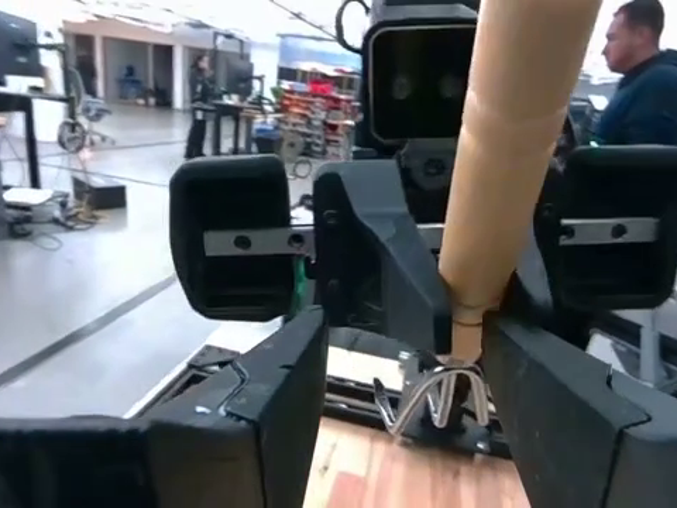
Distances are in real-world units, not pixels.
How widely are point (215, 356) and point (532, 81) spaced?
71.5cm

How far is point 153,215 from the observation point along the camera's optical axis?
4.565 metres

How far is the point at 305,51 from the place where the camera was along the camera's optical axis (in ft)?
18.914

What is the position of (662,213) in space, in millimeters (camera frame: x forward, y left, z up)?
(162, -121, 15)

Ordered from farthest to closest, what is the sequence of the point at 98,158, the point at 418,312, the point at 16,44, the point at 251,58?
the point at 251,58 → the point at 98,158 → the point at 16,44 → the point at 418,312

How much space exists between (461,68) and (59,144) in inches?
198.78

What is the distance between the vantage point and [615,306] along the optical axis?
17.1 centimetres

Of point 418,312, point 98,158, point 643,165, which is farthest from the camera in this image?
point 98,158

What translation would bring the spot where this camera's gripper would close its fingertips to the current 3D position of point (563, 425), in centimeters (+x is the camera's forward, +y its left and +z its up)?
(-4.0, -1.8, -0.7)

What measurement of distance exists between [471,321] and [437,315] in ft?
0.052

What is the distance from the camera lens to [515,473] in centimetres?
57.5

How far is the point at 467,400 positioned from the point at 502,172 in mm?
583

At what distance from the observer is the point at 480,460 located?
1.940ft

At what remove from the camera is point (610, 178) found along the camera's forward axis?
16.4cm

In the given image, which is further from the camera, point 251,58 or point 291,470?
point 251,58

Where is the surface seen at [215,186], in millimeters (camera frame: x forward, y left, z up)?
(171, 45, 25)

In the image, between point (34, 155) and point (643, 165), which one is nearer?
point (643, 165)

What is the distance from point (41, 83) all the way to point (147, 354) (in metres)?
2.938

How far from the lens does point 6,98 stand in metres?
3.659

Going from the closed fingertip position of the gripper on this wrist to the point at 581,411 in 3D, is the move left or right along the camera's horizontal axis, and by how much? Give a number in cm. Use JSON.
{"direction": "right", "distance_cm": 1.8}

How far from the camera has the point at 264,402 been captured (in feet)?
0.210

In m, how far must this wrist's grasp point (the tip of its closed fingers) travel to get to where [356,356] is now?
0.717

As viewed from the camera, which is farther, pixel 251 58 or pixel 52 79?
pixel 251 58

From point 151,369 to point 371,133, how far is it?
2242mm

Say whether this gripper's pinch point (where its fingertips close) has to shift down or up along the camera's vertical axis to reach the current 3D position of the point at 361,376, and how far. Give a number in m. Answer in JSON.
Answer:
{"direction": "down", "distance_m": 0.180}

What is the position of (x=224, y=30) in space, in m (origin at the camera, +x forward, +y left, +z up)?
(5.689, 1.386, 2.742)

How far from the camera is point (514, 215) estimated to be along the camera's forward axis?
0.089 meters
